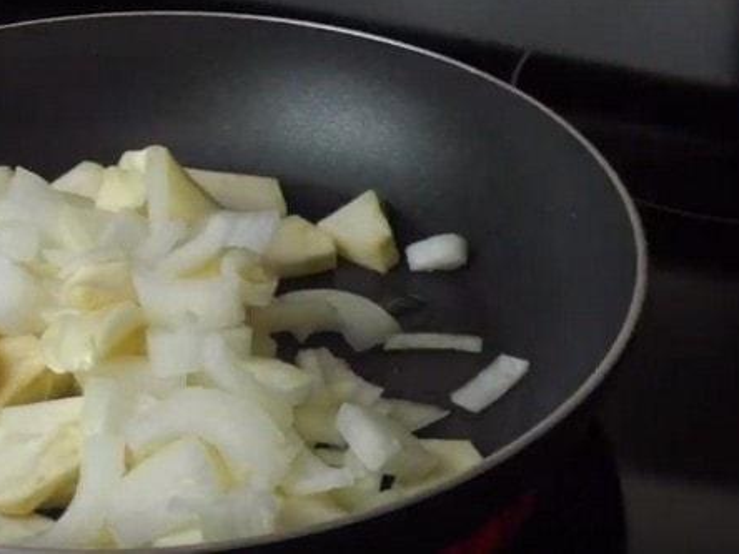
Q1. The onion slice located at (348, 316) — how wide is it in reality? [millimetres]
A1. Around 13 mm across.

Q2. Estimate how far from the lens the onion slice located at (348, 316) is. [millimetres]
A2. About 681 mm.

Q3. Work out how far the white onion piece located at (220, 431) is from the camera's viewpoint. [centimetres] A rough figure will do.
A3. Its depth is about 62 cm.

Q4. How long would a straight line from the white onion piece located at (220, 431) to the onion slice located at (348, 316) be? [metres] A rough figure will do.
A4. Around 0.07 m.

